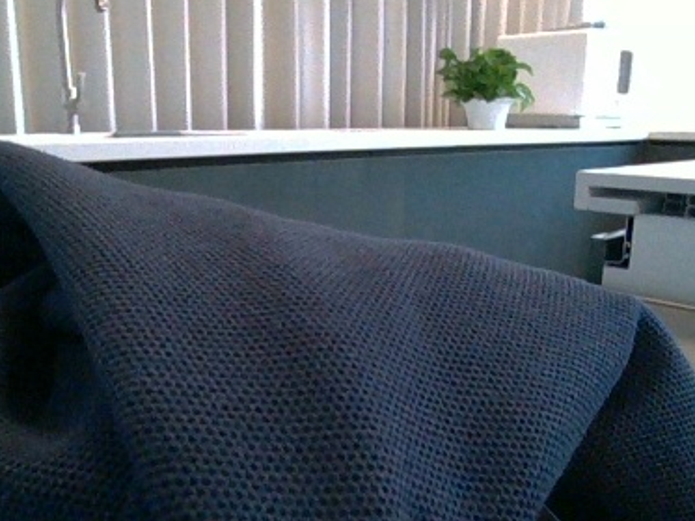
Input: What is the depth value of the spot at (360, 441)? In inches, please.
Output: 2.6 inches
Input: How far apart are the spot at (688, 393) and the spot at (360, 441) in real space, point to point? In inches, please.
Output: 2.0 inches
Input: Estimate the real-world distance between the spot at (86, 188) and the spot at (463, 466). In inches, please.
Output: 2.1 inches
Input: Give the depth of the spot at (463, 466) relative to the camera. In inches, please.
Output: 2.8 inches
Input: Find the depth of the spot at (86, 188). In inches, please.
Output: 3.5 inches
